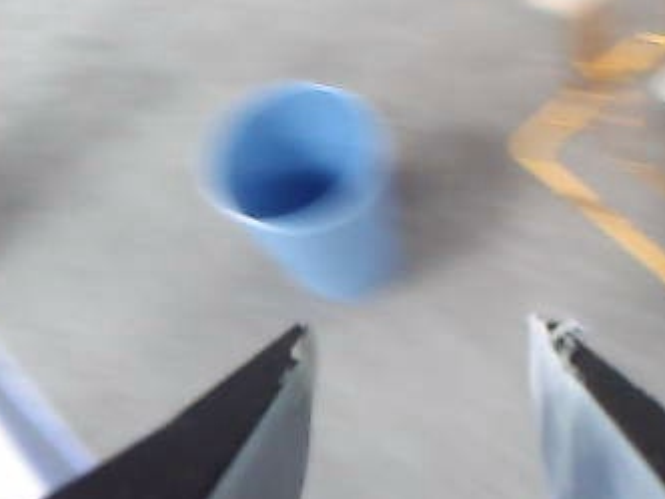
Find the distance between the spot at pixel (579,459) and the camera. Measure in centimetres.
10.8 centimetres
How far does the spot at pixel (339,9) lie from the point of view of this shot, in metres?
0.611 metres
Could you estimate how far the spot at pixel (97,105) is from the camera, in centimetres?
61.4 centimetres
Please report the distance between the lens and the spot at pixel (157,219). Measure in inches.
22.0 inches
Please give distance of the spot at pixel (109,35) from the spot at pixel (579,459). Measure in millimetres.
594 millimetres
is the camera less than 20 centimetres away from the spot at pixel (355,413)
no
